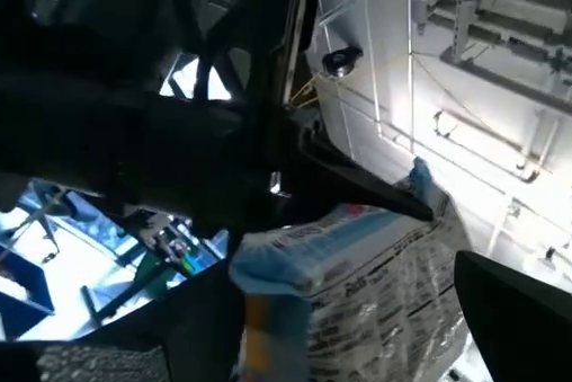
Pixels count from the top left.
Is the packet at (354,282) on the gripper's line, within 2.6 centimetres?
yes
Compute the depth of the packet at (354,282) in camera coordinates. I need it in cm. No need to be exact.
I'd estimate 13 centimetres.
